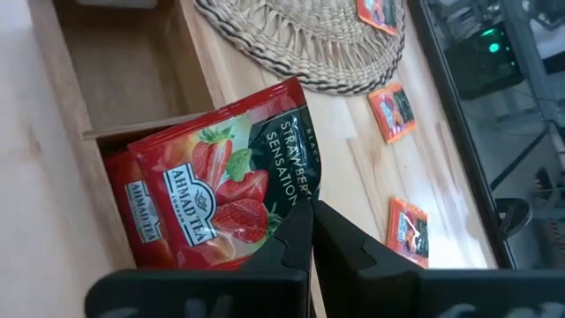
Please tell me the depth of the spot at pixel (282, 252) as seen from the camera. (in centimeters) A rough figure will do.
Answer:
I'd estimate 7 centimeters.
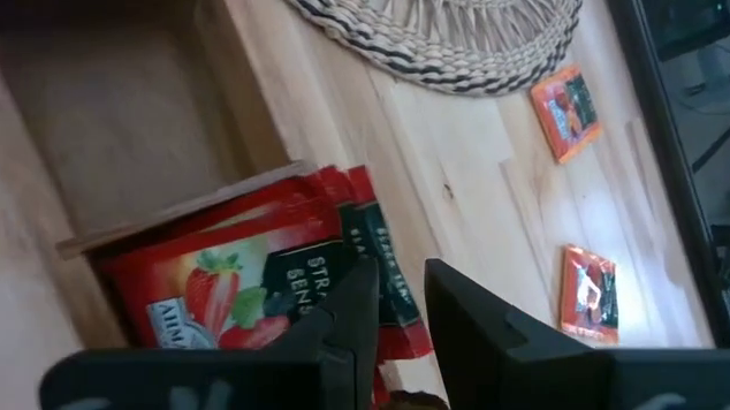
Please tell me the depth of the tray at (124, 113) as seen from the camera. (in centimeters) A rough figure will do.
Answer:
I'd estimate 14 centimeters.
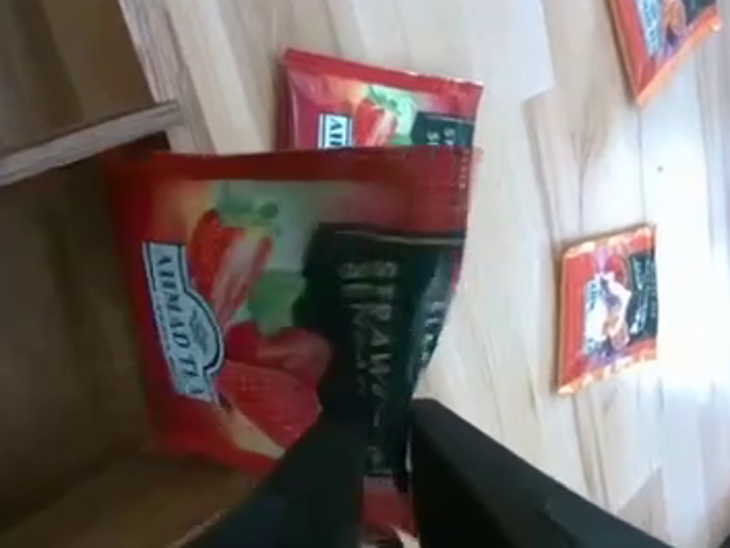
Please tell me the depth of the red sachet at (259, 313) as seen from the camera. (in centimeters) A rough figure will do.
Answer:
I'd estimate 11 centimeters.
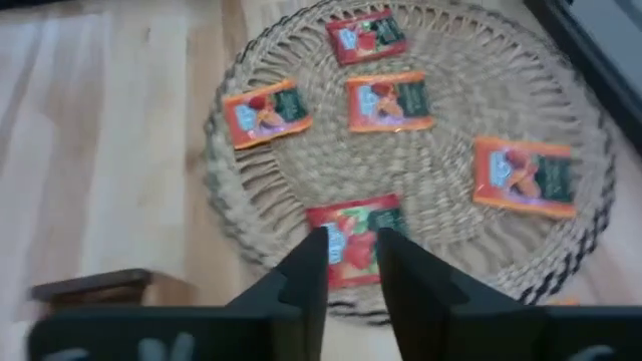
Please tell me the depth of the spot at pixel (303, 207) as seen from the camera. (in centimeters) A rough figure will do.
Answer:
I'd estimate 27 centimeters.
